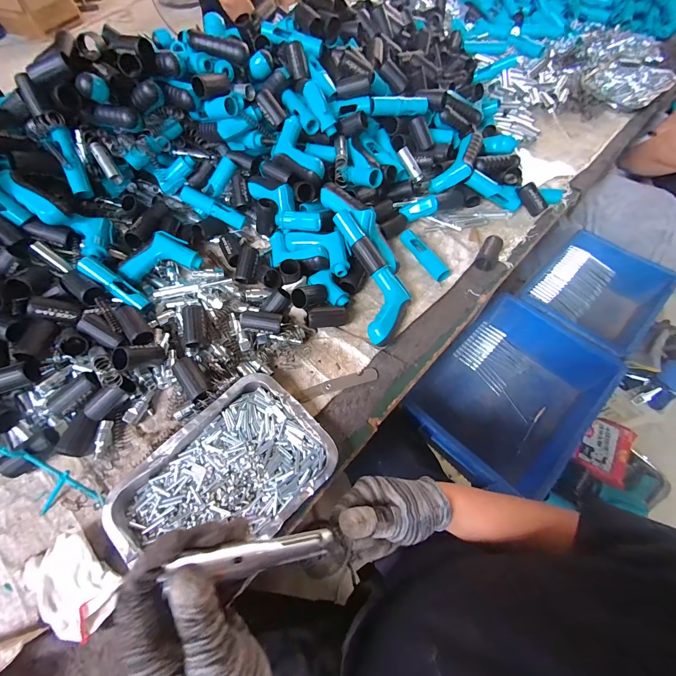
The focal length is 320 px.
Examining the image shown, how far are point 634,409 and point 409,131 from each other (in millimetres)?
867

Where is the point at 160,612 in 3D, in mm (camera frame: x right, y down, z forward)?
(-108, 167, 194)

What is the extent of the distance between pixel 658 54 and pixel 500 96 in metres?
0.577

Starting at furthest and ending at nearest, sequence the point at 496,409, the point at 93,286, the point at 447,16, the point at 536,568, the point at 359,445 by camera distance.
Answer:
the point at 447,16 → the point at 496,409 → the point at 93,286 → the point at 359,445 → the point at 536,568

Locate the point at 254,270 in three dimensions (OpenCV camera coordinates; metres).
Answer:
(-0.150, -0.121, 0.577)

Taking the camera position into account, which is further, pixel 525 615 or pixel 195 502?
pixel 195 502

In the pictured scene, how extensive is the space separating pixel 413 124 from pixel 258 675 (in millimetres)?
819

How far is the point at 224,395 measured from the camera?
452mm

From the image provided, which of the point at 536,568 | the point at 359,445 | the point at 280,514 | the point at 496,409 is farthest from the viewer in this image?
the point at 496,409

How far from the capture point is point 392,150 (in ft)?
2.175

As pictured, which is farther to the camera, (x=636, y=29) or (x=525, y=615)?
(x=636, y=29)

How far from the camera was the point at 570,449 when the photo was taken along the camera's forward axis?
68.7cm

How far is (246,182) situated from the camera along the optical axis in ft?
2.085

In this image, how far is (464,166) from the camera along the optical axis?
24.98 inches

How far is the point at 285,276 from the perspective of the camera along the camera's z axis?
1.788ft

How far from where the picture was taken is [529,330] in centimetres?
79.5

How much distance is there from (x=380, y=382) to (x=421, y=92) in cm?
61.2

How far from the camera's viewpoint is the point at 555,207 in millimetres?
683

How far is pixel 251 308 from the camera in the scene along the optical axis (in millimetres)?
548

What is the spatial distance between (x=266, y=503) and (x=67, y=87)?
0.721 meters

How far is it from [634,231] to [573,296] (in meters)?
0.241

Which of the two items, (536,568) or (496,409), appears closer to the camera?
(536,568)

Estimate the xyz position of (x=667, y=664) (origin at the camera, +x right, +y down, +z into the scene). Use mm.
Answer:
(208, 207, 202)
